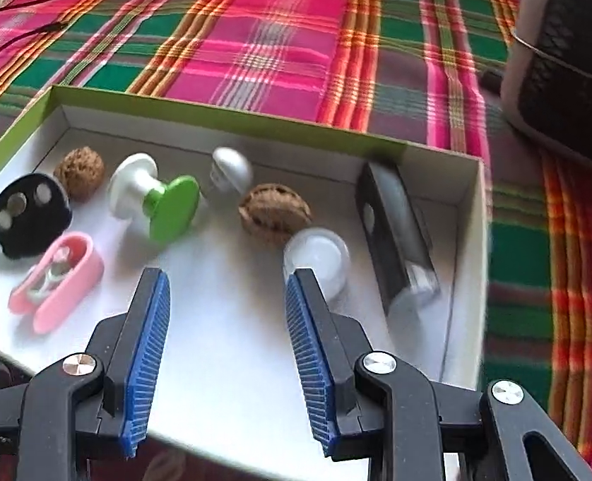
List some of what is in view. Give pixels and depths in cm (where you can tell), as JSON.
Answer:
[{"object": "white-and-green spool", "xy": [157, 193], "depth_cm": 18.3}, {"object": "white cap", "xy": [316, 257]}, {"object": "pink clip", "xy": [58, 282], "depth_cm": 16.8}, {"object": "white knob", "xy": [231, 169], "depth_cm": 19.4}, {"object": "black disc", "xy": [30, 215], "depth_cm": 18.1}, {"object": "black bar", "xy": [393, 236], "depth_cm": 17.0}]

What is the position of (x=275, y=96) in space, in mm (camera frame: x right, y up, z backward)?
(-12, 88, -256)

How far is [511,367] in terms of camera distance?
0.169m

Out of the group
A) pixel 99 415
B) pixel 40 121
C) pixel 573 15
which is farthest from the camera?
pixel 40 121

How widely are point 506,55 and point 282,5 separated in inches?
7.50

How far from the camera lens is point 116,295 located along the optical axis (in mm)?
181

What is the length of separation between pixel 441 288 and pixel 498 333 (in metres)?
0.034

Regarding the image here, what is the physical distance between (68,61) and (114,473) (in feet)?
0.954

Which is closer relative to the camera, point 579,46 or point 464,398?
point 464,398

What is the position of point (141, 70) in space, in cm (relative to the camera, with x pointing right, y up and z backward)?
(-10.6, 11.7, -27.2)

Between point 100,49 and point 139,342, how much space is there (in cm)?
28.8

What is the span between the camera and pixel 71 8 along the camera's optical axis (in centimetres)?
33.8

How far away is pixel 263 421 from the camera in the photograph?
0.157 meters

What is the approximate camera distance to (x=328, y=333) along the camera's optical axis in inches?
3.74

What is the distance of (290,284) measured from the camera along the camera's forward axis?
0.119 m

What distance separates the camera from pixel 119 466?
14.3cm

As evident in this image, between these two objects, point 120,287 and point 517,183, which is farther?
point 517,183

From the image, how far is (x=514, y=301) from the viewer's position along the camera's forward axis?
0.186 metres
